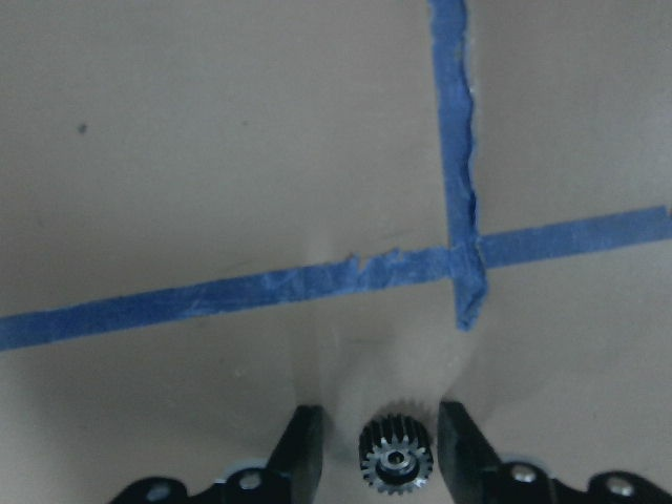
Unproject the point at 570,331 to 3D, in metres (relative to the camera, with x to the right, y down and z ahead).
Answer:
(0.068, 0.023, 0.143)

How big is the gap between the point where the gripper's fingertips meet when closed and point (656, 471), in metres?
0.095

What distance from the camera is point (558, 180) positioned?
12.9 cm

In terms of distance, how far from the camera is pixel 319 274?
136mm

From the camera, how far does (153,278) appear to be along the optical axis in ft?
0.443

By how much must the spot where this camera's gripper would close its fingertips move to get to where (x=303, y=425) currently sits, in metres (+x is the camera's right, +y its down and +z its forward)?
(-0.022, -0.009, -0.024)

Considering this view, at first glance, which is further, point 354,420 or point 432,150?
point 354,420

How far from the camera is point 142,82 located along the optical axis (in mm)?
119

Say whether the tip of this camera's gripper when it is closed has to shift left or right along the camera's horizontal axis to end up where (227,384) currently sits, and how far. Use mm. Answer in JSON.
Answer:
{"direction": "left", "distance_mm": 46}

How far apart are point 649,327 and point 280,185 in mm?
115

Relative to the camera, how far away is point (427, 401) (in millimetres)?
149

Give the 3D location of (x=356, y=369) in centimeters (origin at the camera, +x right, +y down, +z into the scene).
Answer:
(0.5, 3.4, 14.5)

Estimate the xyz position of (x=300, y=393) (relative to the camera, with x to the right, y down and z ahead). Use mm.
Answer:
(-11, 42, 147)

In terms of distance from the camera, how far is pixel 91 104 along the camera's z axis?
0.396 ft

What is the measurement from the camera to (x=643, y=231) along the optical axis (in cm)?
13.4

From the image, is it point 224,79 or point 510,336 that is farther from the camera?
point 510,336

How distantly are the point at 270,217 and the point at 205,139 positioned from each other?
0.026m

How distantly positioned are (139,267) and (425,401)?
0.305 ft

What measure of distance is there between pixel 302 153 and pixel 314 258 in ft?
0.094

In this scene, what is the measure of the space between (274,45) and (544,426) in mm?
137

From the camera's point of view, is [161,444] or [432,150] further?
[161,444]

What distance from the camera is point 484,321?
142mm

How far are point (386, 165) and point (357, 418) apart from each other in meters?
0.077

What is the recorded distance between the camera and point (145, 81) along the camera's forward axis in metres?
0.119
